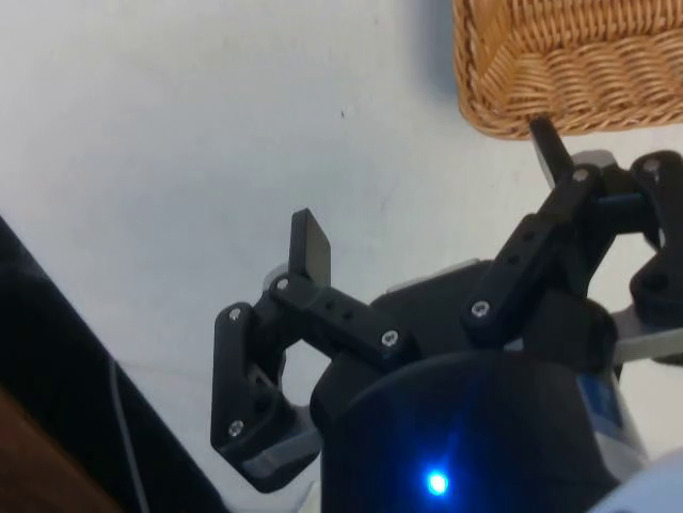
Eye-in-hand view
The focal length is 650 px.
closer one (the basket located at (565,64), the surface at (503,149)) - The basket located at (565,64).
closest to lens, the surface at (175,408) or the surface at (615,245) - The surface at (615,245).
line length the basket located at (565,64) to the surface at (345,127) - 14.8 cm.
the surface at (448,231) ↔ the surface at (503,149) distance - 8.4 cm.
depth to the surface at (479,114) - 37.1 cm.
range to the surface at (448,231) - 51.8 cm.
